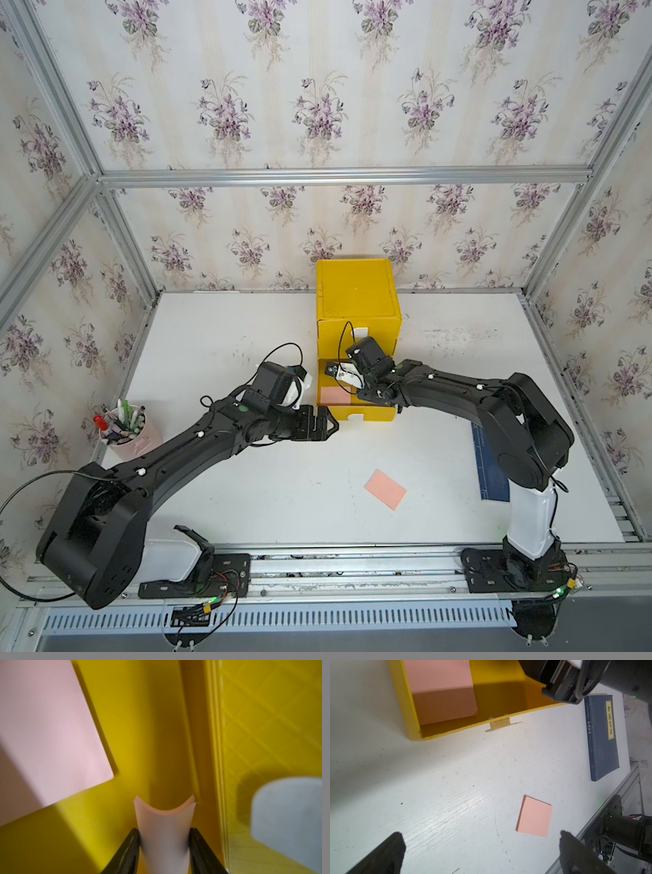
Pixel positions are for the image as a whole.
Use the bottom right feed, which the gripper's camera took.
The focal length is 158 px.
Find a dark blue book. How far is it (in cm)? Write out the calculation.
Pixel: (602, 737)
Opposite edges: (598, 694), (605, 775)
Size in the image = √((605 - 598)² + (775 - 694)²) = 81 px
Real size ≈ 18.7 cm
Distance from the camera = focal length · real size / size in the image = 158 · 18.7 / 81 = 36.5 cm
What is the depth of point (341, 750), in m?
0.130
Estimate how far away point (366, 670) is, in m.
0.138
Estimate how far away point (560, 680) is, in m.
0.125
